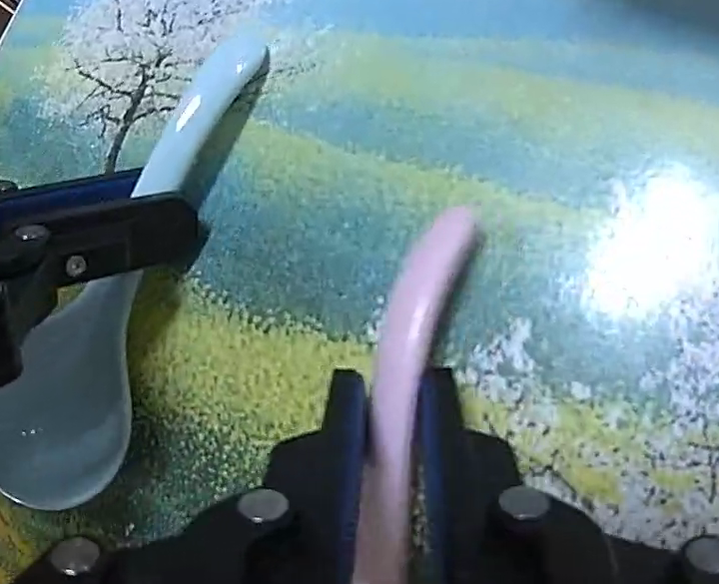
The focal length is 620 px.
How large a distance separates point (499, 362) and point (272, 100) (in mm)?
86

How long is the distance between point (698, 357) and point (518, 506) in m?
0.05

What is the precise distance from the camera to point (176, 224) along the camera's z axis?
0.14 meters

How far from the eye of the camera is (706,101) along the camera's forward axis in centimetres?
10.6

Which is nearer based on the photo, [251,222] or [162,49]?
[251,222]

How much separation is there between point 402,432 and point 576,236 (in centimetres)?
4.9

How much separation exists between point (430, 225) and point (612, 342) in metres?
0.04

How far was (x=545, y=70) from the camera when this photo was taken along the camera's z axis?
0.12m

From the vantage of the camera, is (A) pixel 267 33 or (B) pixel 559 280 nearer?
(B) pixel 559 280

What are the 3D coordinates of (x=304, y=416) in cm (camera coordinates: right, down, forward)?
(-1.2, 2.6, 12.7)

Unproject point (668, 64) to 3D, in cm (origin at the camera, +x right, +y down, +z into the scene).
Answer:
(6.5, -4.7, 11.1)

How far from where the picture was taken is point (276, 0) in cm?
15.7

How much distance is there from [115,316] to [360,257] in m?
0.06

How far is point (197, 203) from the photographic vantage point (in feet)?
0.49

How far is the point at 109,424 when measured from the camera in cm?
14.0

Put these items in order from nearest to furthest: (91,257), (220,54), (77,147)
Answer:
1. (91,257)
2. (220,54)
3. (77,147)

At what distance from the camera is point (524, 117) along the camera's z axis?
4.79 inches

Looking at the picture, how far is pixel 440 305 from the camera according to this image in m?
0.12

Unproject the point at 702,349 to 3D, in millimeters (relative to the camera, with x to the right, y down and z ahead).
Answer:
(62, 12, 99)

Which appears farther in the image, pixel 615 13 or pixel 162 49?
pixel 162 49

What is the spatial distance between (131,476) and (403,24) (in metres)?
0.13

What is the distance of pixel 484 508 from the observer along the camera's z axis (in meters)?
0.08

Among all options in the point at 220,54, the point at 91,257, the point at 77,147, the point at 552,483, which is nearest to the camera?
the point at 552,483
